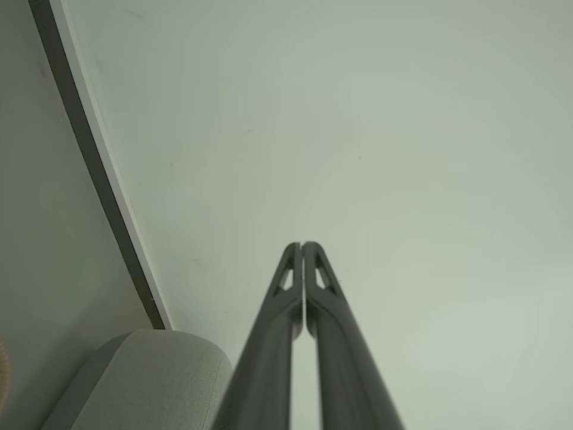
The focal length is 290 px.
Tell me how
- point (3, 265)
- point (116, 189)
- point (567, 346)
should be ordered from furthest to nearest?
1. point (567, 346)
2. point (116, 189)
3. point (3, 265)

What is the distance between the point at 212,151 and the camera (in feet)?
2.085

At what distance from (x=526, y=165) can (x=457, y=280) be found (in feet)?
1.096

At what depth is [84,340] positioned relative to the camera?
2.162 ft

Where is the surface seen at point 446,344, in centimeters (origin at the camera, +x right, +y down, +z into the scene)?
(52.1, 42.0, 89.8)

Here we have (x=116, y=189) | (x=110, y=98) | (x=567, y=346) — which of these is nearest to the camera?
(x=110, y=98)

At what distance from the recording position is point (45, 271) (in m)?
0.564

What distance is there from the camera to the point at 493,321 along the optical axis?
0.833 meters

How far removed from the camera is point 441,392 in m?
1.035

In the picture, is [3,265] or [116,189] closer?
[3,265]

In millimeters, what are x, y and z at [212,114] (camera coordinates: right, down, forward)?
(-149, -202, 595)

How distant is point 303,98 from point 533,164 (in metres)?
0.511

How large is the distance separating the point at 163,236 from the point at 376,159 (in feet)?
1.824

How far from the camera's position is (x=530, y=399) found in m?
1.035

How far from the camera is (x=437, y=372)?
97.4 cm

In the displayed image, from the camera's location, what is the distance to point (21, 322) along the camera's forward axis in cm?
51.2

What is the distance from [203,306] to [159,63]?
0.651m

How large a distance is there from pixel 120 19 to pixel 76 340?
665mm

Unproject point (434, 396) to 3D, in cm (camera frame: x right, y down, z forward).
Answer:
(57.3, 70.1, 105.4)

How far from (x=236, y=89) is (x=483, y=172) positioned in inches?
21.46

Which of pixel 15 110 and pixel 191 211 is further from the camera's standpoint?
pixel 191 211

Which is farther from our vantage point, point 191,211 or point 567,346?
point 567,346

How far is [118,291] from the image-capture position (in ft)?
2.575
